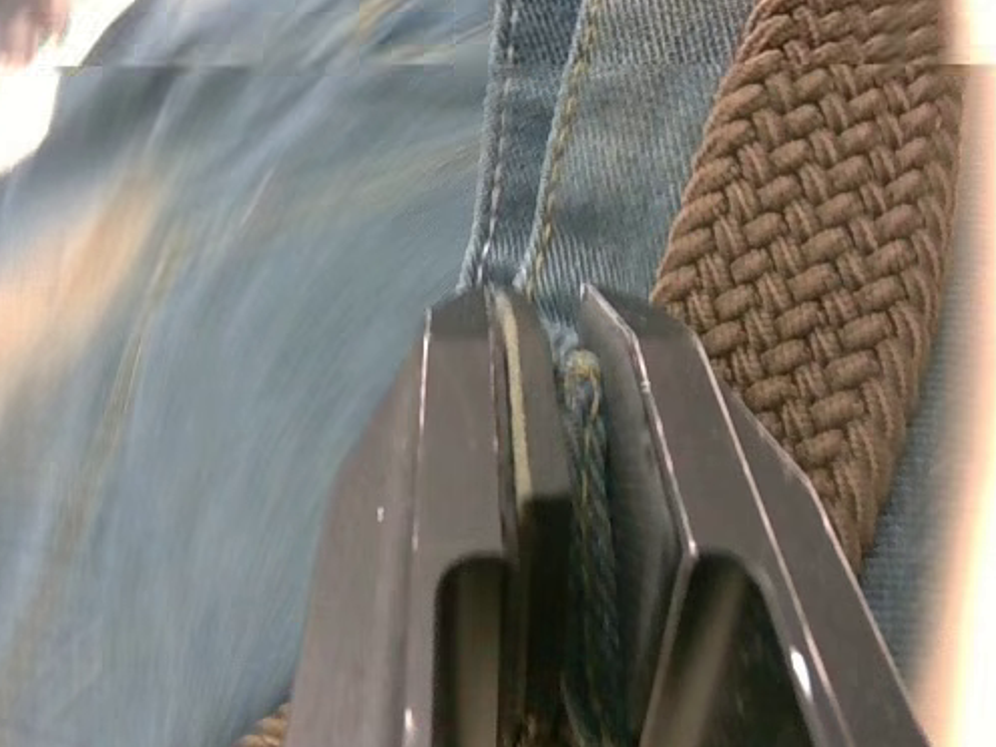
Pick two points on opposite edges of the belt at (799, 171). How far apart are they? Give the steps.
Actual size ~ 3.0 cm
Opposite edges: (699, 145), (952, 211)
Size in the image = sqrt((952 - 699)**2 + (211 - 145)**2) = 261 px
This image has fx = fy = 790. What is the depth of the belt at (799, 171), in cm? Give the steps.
Depth = focal length * actual size / size in the image = 790 * 3.0 / 261 = 9.1 cm
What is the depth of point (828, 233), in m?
0.09
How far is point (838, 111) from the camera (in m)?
0.10
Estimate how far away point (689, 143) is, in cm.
10.6
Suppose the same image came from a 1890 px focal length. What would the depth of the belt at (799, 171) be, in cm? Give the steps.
Depth = focal length * actual size / size in the image = 1890 * 3.0 / 261 = 21.7 cm
